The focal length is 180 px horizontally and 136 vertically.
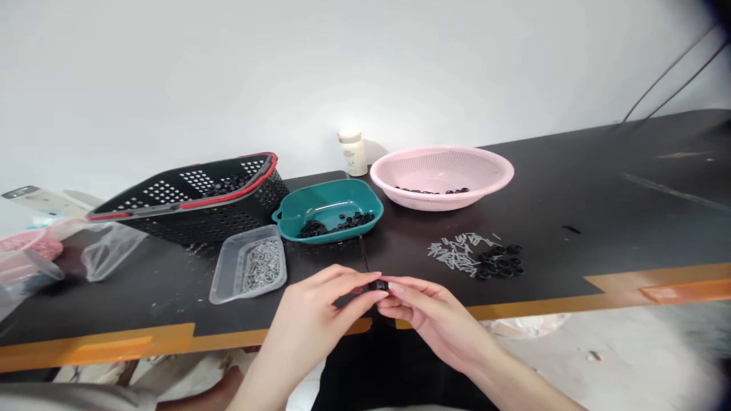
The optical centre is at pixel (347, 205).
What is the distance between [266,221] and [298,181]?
0.392 metres

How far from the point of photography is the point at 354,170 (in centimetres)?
59.6

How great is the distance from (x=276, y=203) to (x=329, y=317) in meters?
0.352

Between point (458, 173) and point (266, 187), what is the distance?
456 mm

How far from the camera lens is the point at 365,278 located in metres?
0.188

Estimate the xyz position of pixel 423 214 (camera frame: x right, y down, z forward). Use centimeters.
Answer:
(19.3, 3.1, 46.4)

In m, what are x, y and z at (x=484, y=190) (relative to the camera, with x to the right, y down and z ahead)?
(0.241, -0.035, 0.320)

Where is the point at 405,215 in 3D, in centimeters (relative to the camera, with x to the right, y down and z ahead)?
(15.1, 3.5, 47.1)

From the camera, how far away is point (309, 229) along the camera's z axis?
0.414 metres

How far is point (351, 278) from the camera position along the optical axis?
0.591ft

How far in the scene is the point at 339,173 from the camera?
696 millimetres

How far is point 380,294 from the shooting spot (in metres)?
0.186

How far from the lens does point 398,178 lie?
19.96 inches

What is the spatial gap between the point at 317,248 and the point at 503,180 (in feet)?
1.323

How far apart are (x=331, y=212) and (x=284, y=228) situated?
5.80 inches

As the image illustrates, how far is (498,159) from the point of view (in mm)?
399

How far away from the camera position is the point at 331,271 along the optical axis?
7.27 inches
